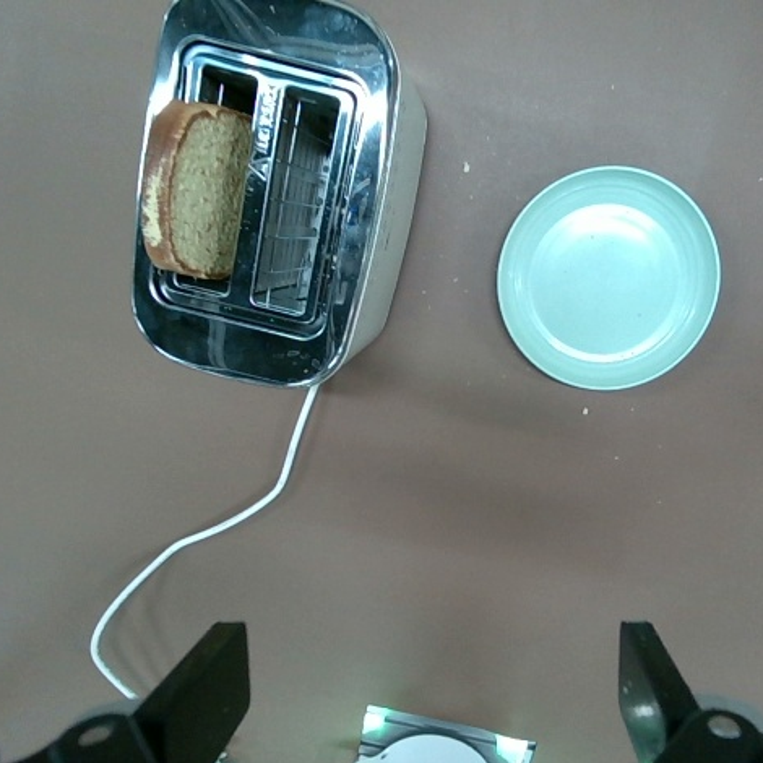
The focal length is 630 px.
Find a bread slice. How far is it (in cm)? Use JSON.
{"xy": [198, 146], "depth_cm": 36.7}
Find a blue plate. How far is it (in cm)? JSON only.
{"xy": [609, 260], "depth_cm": 57.4}
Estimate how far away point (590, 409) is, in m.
0.615
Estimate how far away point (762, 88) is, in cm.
54.0
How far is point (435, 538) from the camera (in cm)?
65.3
